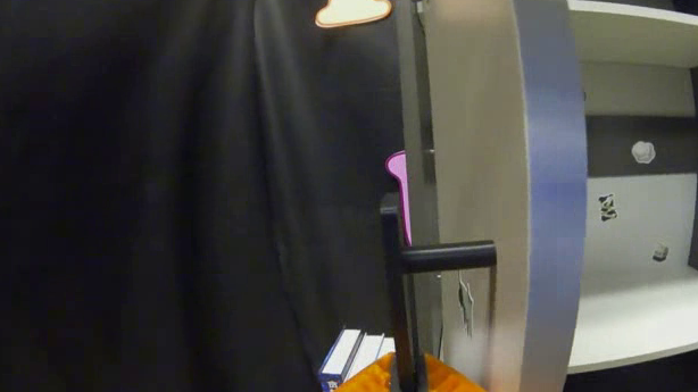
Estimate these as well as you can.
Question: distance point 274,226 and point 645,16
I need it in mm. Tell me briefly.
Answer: The straight-line distance between point 274,226 and point 645,16 is 829 millimeters.

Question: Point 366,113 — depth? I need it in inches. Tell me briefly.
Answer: Point 366,113 is at a depth of 29.5 inches.

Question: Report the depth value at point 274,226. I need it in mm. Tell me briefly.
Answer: The distance between the lens and point 274,226 is 851 millimeters.

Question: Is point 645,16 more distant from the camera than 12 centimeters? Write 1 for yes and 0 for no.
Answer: 1

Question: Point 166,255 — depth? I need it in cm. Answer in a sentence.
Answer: In this image, the depth of point 166,255 is roughly 53.9 centimeters.

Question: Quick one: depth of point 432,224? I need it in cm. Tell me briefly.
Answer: The z-distance from the camera to point 432,224 is 30.8 centimeters.

